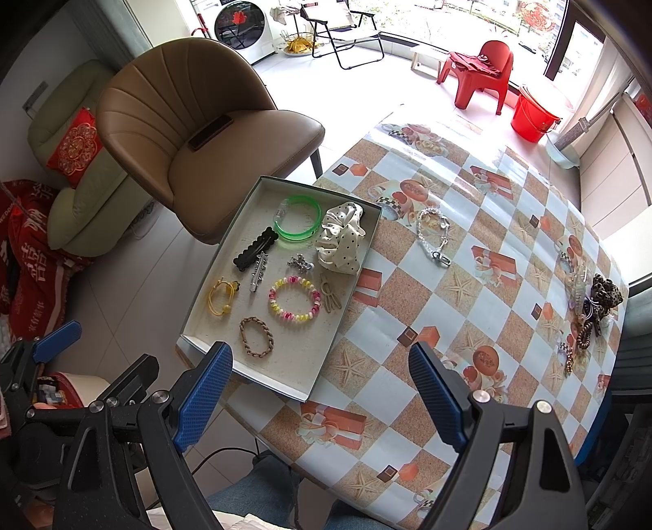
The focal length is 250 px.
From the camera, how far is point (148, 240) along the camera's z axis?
45.01 inches

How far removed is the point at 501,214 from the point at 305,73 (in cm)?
184.4

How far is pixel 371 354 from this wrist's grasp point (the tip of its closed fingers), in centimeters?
22.4

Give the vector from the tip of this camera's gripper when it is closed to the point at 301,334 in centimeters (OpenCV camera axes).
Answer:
(-2.6, 4.3, 21.6)

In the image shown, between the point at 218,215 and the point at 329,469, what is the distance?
585 mm

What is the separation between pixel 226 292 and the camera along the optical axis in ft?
1.227

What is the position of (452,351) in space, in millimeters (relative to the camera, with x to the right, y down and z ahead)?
(192, 106, 315)

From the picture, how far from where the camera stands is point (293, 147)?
62.1 centimetres

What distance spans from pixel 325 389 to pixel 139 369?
260mm

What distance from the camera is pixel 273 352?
0.342 metres

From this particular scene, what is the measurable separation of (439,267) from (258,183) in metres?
0.325

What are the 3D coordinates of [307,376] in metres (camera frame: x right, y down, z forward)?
(-0.016, 0.135, 0.329)

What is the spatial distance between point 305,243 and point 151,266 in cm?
110.6

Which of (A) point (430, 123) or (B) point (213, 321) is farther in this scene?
(A) point (430, 123)

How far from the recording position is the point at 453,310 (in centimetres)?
33.1

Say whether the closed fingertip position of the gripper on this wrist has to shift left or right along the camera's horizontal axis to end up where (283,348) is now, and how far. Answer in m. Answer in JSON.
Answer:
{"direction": "left", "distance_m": 0.051}

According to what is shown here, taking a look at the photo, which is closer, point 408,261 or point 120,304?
point 408,261

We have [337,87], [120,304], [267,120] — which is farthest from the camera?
[337,87]

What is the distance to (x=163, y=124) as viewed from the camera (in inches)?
23.81

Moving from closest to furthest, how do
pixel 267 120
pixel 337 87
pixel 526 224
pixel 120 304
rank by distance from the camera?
pixel 526 224, pixel 267 120, pixel 120 304, pixel 337 87

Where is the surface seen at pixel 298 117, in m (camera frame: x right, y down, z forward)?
(-0.064, -0.493, 0.655)

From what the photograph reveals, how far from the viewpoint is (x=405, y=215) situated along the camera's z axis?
38.4 centimetres

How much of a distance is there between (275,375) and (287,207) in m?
0.263

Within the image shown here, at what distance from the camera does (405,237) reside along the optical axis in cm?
37.3

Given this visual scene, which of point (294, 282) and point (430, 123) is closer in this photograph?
point (294, 282)

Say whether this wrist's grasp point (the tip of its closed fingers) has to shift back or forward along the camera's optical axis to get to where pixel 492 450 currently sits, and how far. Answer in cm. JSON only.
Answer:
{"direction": "back", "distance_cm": 8.4}

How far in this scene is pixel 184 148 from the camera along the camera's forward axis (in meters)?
0.688
